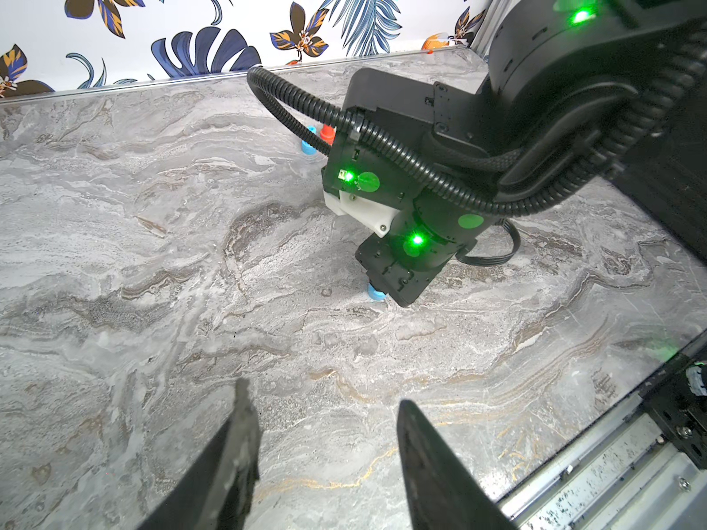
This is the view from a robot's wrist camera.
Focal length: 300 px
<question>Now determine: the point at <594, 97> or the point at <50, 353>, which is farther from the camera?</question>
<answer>the point at <50, 353></answer>
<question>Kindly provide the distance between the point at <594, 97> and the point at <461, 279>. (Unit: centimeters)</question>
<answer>30.9 centimetres</answer>
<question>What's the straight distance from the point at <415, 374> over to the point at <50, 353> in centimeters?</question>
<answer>38.3 centimetres</answer>
